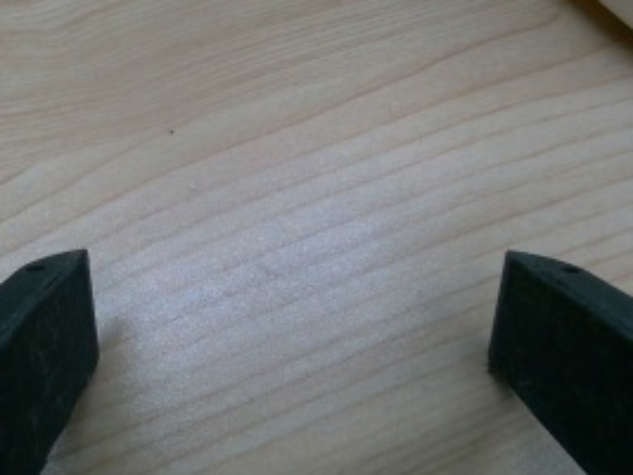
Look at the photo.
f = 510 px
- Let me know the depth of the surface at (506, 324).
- roughly 9.0 cm
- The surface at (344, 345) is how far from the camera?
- roughly 10.7 cm
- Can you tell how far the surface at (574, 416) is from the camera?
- roughly 7.3 cm
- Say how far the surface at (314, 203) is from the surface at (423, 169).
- roughly 2.9 cm
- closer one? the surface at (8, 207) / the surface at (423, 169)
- the surface at (8, 207)
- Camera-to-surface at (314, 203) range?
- roughly 12.3 cm
